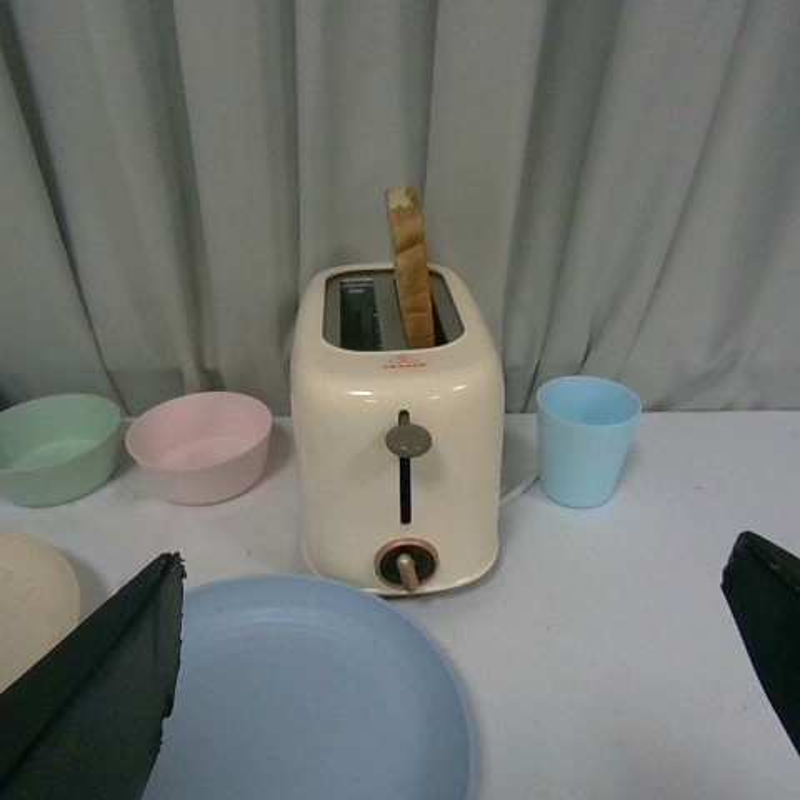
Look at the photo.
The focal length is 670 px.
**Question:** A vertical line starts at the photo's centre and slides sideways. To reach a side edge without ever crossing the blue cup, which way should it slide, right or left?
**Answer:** Left.

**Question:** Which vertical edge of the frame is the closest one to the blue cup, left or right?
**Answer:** Right.

